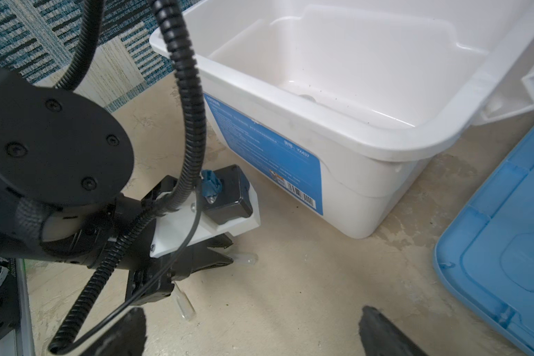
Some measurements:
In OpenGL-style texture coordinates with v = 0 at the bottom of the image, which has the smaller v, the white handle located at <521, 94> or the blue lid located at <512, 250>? the blue lid
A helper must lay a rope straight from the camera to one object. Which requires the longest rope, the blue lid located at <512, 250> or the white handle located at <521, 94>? the blue lid
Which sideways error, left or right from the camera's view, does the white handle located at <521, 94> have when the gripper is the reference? right
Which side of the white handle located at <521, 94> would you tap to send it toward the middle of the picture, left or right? right
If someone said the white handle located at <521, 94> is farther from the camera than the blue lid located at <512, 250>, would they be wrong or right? wrong
